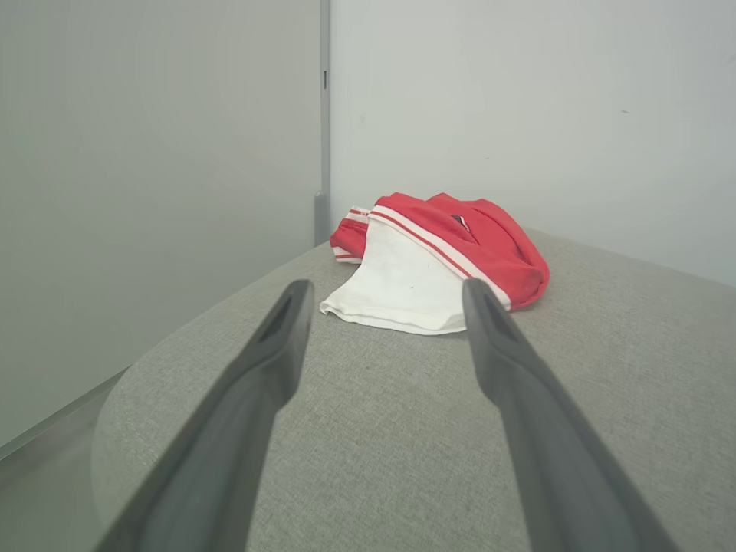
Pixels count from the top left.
> depth of the surface at (x=124, y=198)
[A] 58.4 centimetres
[B] 24.9 centimetres
[C] 38.1 centimetres
[D] 89.4 centimetres
A
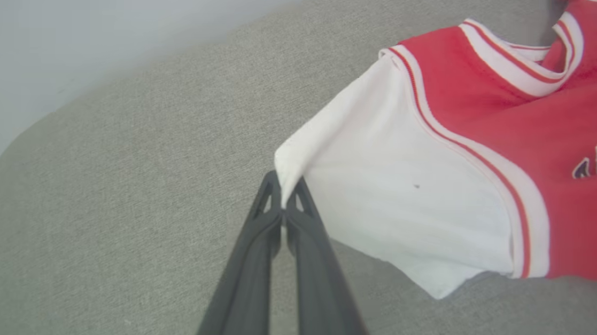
> depth of the surface at (x=218, y=222)
[A] 94.6 centimetres
[B] 21.4 centimetres
[C] 45.0 centimetres
B
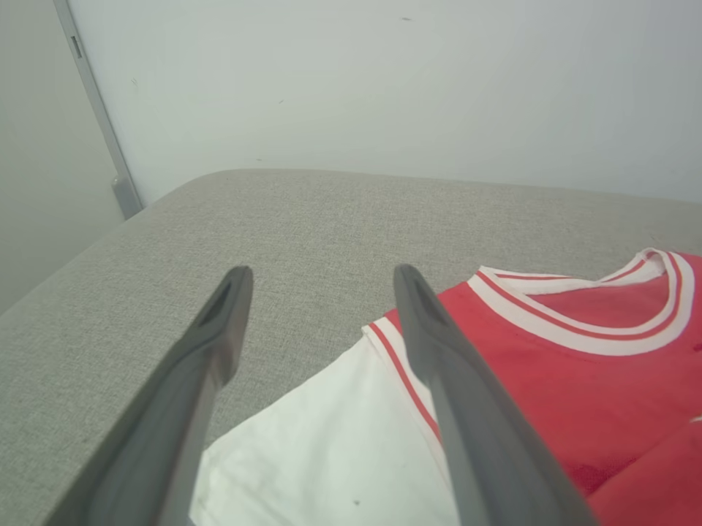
> depth of the surface at (x=575, y=353)
[A] 21.1 centimetres
[B] 10.7 centimetres
[C] 41.8 centimetres
A
